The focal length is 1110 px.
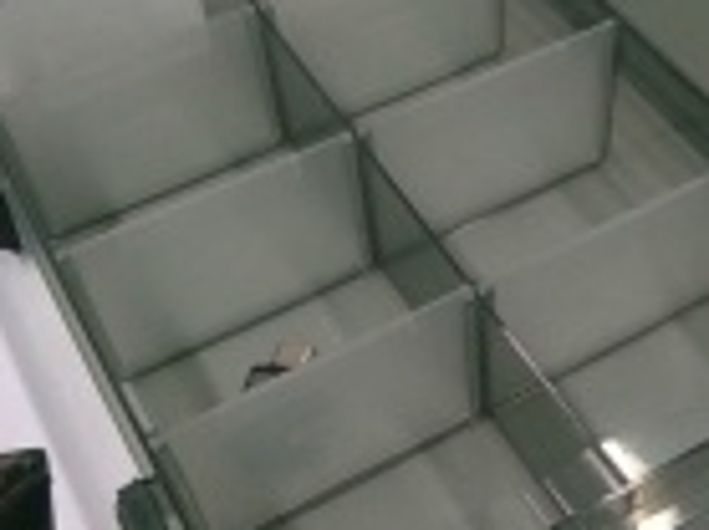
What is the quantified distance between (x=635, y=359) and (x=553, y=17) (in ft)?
0.29

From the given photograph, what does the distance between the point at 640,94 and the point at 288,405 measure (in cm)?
11.4

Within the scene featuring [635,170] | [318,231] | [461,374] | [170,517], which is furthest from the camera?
[635,170]

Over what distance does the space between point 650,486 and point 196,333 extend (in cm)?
11.2

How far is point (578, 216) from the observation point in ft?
0.86

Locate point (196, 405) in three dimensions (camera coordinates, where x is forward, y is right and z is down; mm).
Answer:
(241, -33, 30)

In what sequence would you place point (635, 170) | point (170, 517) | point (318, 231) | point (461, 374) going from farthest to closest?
point (635, 170) → point (318, 231) → point (461, 374) → point (170, 517)

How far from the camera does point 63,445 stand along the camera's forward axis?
241mm

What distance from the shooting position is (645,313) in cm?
23.3

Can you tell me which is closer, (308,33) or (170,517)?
(170,517)

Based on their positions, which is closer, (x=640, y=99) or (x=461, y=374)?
(x=461, y=374)

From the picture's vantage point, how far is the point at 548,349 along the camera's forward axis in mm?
225

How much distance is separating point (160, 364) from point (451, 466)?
0.07 m

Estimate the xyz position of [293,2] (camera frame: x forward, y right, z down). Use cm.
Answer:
(26.2, -1.3, -5.8)

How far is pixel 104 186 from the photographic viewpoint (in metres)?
0.27

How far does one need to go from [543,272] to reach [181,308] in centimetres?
7.8

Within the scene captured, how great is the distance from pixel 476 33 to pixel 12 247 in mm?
125

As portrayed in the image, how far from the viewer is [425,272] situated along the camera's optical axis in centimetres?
22.4

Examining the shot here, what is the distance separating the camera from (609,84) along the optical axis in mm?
254

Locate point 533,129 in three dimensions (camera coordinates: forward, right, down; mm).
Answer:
(252, 41, -30)

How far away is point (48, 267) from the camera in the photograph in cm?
21.7

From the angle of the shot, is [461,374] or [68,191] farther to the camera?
[68,191]

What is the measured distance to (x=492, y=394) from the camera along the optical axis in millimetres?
218
